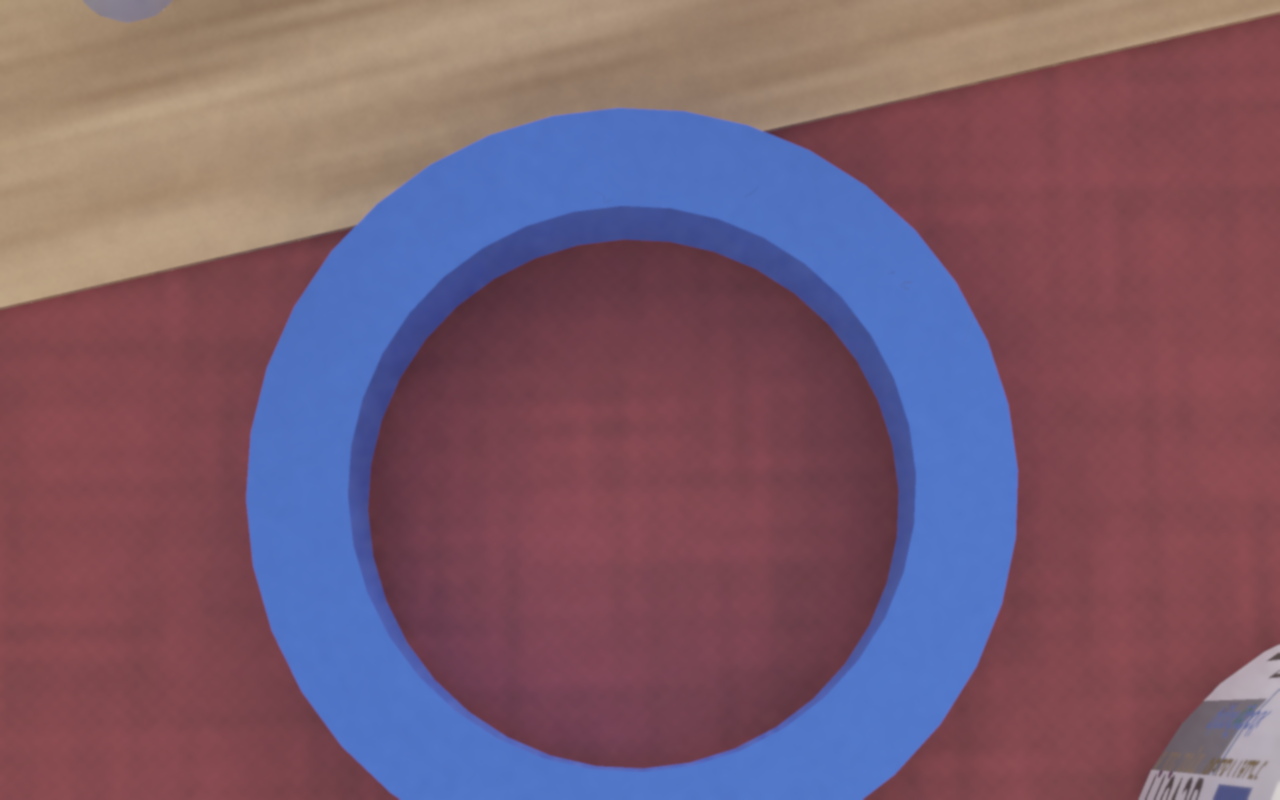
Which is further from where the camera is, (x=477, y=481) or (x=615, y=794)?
(x=477, y=481)

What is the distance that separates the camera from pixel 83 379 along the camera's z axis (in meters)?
0.366

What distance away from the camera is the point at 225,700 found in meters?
0.360

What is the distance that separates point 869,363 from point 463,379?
0.059 m

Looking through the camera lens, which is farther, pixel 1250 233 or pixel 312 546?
pixel 1250 233

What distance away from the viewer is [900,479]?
0.357 metres

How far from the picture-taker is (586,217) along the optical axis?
0.347m

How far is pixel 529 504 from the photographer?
1.191ft

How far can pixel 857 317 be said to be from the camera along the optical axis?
34.0cm

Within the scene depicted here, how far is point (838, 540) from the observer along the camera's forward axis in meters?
0.362

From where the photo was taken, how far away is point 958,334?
0.340 m

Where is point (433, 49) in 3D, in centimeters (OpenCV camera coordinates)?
(-3.0, -5.1, 37.0)

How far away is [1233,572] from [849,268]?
74 millimetres

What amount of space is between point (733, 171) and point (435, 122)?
0.166ft

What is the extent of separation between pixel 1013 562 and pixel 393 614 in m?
0.089

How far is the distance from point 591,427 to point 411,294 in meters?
0.038

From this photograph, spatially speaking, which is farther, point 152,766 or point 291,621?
point 152,766

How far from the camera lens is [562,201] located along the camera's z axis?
0.342 metres

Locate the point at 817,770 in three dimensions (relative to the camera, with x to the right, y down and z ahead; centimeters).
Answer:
(2.3, 4.9, 33.2)

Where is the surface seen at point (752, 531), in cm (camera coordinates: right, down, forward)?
(1.6, 1.9, 36.2)
